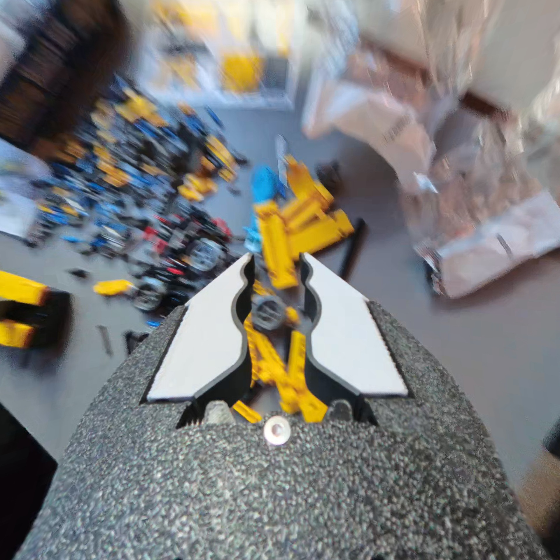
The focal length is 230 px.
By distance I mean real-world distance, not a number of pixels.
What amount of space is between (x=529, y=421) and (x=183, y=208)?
1.344 feet

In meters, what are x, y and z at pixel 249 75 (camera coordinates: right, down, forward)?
(-0.036, -0.242, 0.278)

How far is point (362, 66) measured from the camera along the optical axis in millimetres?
202

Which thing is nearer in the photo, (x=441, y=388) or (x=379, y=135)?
(x=441, y=388)

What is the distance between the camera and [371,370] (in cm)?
6.9

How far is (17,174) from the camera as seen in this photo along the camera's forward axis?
0.303m

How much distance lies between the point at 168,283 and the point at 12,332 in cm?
16.7

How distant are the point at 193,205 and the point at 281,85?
172 millimetres

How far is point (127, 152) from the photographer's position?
28.1 centimetres

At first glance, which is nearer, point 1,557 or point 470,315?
point 470,315

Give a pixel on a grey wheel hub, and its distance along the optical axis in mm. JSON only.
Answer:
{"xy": [268, 312], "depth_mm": 245}

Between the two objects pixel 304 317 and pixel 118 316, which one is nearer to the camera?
pixel 304 317

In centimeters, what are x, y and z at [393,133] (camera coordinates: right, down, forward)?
(9.6, -12.3, 19.8)

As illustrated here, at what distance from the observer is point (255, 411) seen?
24.6 cm

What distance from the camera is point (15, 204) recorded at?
300 mm

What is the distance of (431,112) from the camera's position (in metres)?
0.221

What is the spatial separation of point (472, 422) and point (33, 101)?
1.527 feet

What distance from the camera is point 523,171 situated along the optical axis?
0.204m
